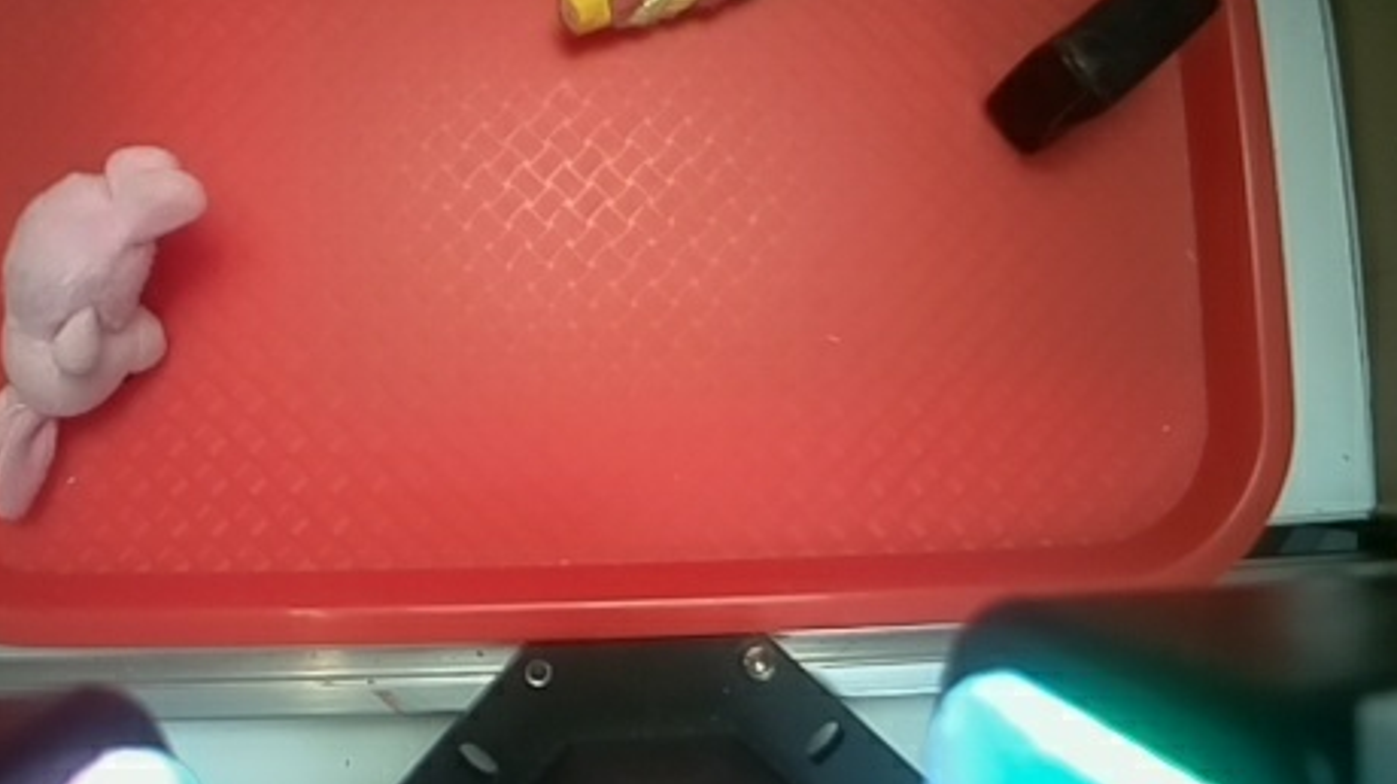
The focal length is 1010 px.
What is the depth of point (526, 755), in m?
0.262
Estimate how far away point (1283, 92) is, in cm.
29.5
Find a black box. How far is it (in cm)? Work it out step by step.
Location: (1106, 47)
Opposite edges: (1074, 21), (1131, 92)
Span in the image = √((1131 − 1074)² + (92 − 21)²) = 91 px
True span ≈ 2.4 cm
Distance = focal length × true span / span in the image = 1010 × 2.4 / 91 = 26.6 cm
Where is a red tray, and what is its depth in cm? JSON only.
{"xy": [569, 560], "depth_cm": 27.7}
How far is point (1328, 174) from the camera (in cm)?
29.4
